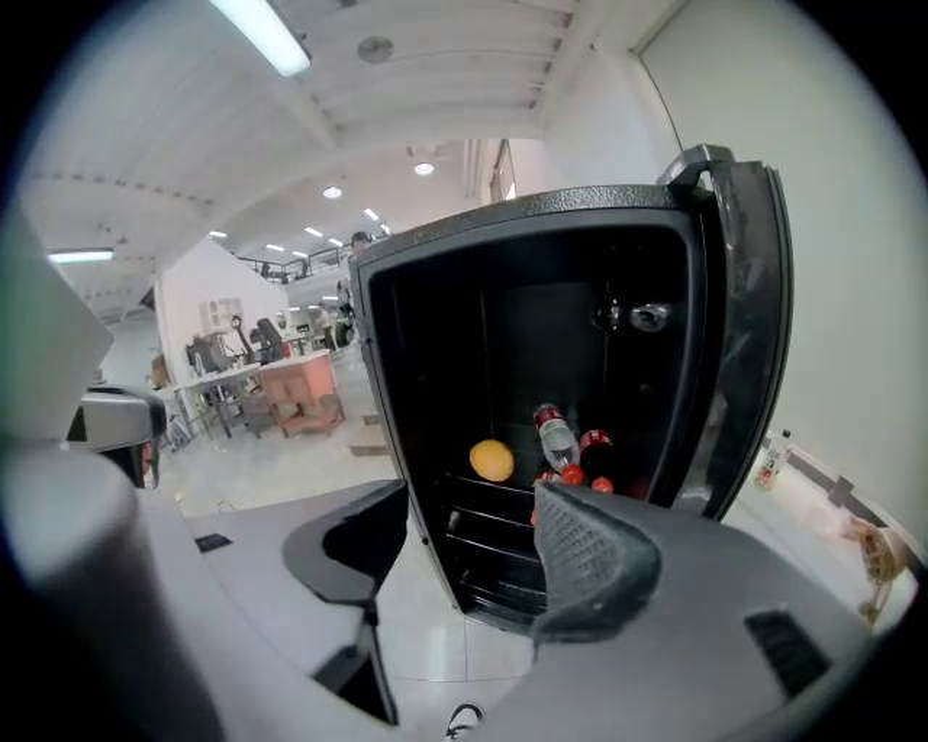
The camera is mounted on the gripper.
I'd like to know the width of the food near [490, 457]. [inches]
3.1 in
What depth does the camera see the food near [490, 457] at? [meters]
0.364 m
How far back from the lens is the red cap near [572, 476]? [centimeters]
31.3 cm
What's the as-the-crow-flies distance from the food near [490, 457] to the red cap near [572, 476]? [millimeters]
138 mm
